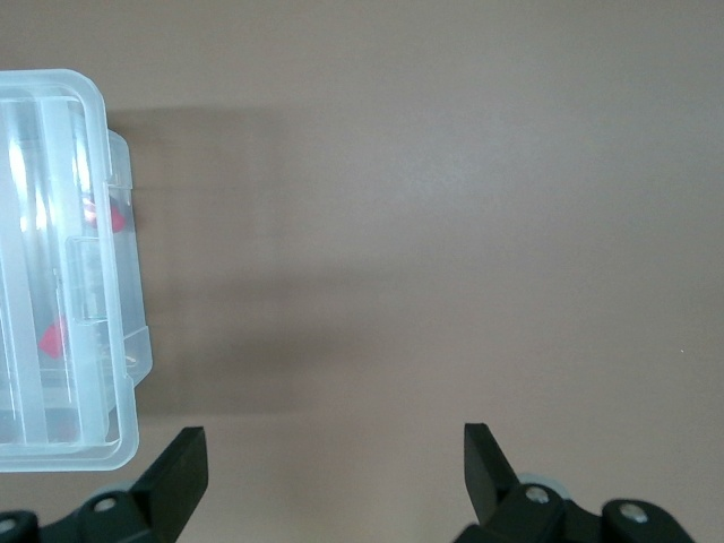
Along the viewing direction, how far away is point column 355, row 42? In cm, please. 55.2 cm
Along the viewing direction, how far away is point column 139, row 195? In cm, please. 57.8 cm
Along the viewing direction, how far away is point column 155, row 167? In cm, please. 57.4 cm
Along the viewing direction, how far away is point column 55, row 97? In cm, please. 41.4 cm
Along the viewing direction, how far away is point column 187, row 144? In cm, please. 57.0 cm
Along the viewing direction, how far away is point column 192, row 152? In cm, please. 57.1 cm
